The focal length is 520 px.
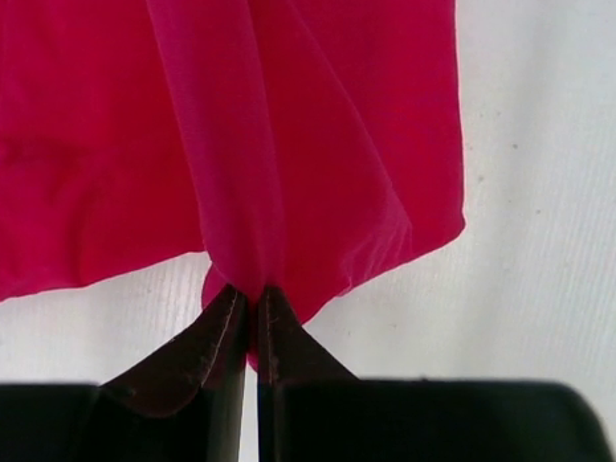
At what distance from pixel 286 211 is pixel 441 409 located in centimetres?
15.6

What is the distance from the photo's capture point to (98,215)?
0.836 ft

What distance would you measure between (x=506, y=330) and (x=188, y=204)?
195 millimetres

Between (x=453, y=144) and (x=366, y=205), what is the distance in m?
0.09

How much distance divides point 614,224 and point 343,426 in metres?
0.32

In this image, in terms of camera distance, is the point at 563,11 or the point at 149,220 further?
the point at 563,11

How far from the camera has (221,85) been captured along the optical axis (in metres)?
0.18

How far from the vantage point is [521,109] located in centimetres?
28.6

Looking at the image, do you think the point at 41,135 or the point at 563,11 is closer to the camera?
the point at 41,135

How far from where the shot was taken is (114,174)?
251 millimetres

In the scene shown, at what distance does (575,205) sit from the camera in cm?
29.9

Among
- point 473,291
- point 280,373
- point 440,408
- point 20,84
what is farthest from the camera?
point 473,291

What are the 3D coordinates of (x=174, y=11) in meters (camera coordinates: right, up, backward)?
(-0.044, 0.073, -0.168)

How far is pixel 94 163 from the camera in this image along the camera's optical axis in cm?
25.0

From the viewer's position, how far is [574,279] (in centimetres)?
30.7

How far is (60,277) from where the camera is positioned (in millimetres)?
259

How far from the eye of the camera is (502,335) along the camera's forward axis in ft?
1.01

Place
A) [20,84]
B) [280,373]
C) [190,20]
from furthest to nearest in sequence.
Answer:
[20,84]
[190,20]
[280,373]

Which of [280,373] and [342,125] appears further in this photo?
[342,125]

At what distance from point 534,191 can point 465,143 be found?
0.160 ft

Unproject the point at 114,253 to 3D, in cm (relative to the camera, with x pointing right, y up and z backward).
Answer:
(-10.0, -1.2, -26.1)

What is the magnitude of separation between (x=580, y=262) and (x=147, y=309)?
0.25 metres

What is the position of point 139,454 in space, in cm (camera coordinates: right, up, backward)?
(-1.7, -2.3, -5.1)
